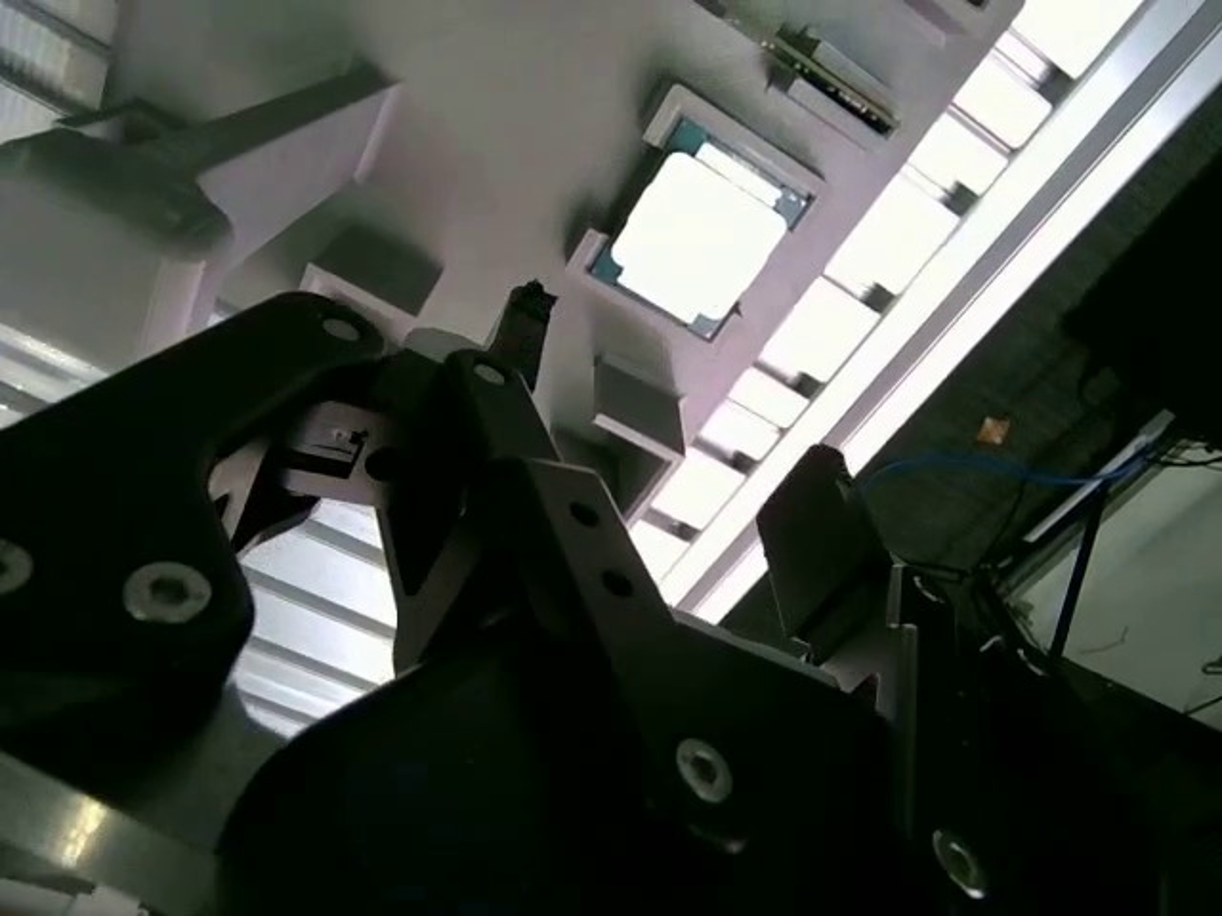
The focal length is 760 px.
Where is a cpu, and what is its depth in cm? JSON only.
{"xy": [697, 239], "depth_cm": 22.8}
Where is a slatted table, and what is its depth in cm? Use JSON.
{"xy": [991, 96], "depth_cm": 22.7}
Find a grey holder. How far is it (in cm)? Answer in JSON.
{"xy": [476, 117], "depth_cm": 22.5}
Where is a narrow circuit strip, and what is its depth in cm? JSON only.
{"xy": [837, 79], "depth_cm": 19.4}
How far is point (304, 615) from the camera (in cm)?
34.1
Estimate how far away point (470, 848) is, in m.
0.057
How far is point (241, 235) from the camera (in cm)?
15.1
